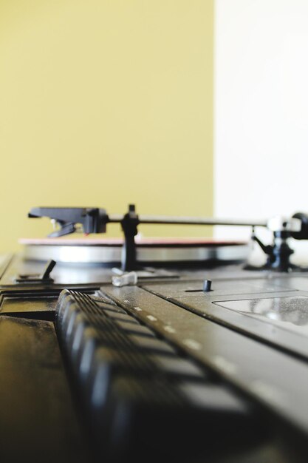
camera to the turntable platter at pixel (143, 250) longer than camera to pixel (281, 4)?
nope
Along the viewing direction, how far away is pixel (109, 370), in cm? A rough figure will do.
approximately 34 cm
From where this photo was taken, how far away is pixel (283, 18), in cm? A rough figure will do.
approximately 95 cm
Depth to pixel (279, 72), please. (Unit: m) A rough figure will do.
approximately 0.97 m
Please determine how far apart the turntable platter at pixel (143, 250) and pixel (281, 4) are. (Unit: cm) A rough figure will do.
approximately 49 cm
